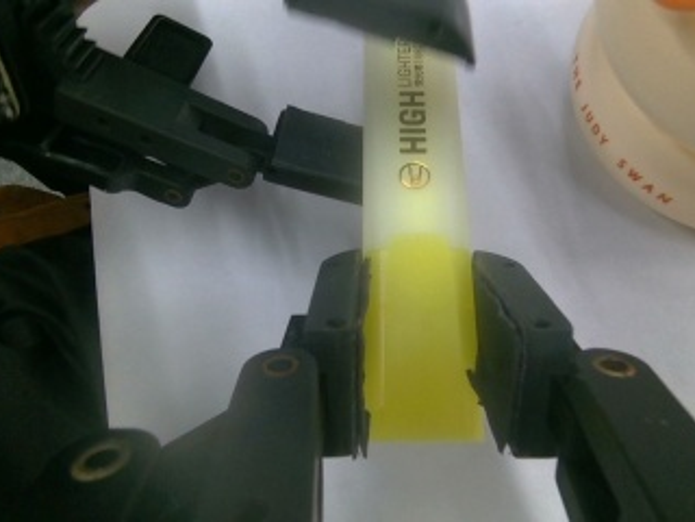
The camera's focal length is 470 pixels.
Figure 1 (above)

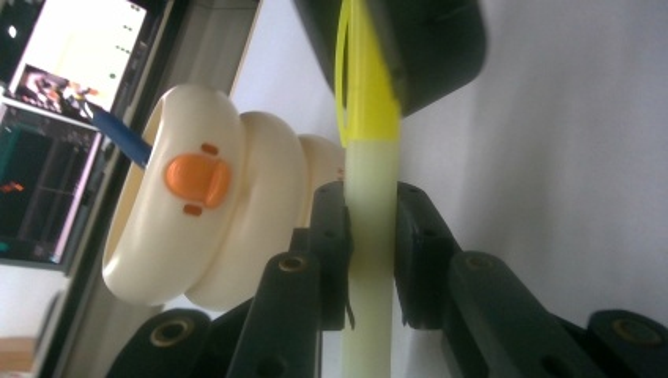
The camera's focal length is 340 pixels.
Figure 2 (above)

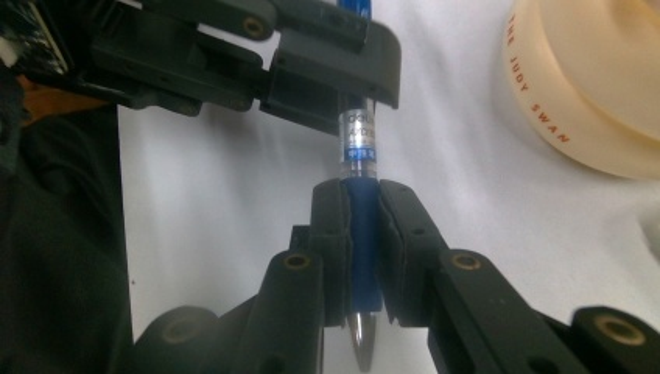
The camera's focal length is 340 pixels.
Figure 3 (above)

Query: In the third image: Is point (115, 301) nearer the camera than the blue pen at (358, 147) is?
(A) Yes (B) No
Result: B
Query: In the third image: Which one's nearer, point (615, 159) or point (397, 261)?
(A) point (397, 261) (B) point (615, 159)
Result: A
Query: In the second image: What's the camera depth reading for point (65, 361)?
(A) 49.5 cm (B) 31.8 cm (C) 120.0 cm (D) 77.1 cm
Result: C
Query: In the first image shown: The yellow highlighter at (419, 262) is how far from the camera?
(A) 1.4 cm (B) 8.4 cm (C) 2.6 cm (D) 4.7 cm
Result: B
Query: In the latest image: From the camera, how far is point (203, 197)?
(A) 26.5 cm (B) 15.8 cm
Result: B
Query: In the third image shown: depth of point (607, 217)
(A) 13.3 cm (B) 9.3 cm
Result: A
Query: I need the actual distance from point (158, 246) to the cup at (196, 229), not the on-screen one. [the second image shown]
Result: 1.4 cm
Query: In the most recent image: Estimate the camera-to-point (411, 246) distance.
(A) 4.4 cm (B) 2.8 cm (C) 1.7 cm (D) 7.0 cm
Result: D
